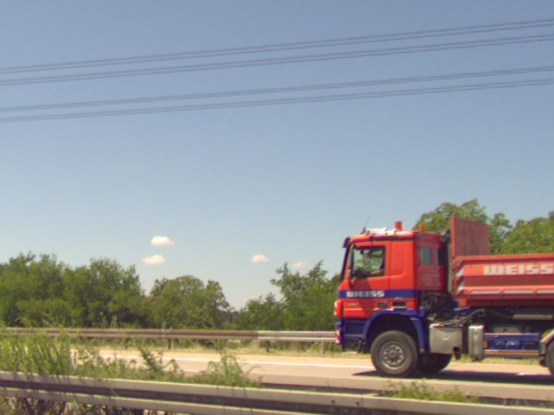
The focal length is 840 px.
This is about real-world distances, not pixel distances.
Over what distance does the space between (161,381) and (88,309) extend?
2712cm

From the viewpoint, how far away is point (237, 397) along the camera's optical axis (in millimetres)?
8015

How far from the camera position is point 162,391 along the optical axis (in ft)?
27.7

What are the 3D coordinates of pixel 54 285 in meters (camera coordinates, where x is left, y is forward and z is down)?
(10.14, 37.55, 3.40)

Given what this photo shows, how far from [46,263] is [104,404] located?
3075cm

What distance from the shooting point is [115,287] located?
36602 mm

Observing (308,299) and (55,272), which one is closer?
(308,299)

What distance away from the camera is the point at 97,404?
8857 mm

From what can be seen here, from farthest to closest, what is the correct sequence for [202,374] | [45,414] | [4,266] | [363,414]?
[4,266]
[45,414]
[202,374]
[363,414]

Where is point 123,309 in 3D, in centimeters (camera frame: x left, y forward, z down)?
(647, 3546, 421)

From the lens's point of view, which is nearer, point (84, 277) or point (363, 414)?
point (363, 414)

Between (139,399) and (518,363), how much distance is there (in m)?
11.5

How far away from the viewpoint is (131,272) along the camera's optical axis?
36.6 m

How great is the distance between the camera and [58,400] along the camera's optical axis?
29.6 feet

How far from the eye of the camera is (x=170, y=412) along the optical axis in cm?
863

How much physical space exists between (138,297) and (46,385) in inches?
1048

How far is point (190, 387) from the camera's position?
26.8 ft

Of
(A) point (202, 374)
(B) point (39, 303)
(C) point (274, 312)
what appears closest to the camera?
(A) point (202, 374)

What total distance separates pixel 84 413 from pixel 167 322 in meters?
26.5

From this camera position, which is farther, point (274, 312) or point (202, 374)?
point (274, 312)

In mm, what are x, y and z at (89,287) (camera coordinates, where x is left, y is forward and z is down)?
(8026, 35699, 3301)

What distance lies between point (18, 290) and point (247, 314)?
11006 millimetres

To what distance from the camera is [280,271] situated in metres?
37.2
